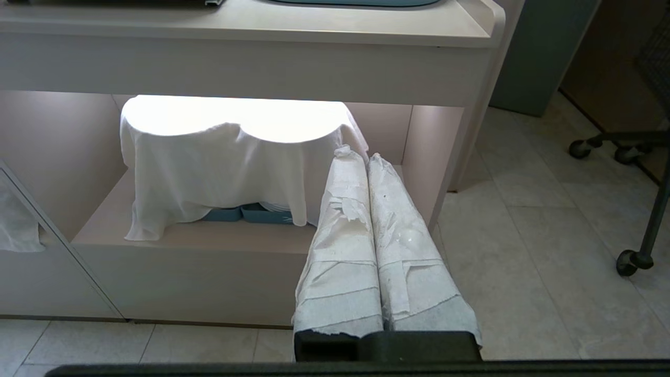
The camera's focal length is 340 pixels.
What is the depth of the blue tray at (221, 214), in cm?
85.0
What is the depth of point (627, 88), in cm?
181.6
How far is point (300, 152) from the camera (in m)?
0.71
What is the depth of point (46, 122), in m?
0.74
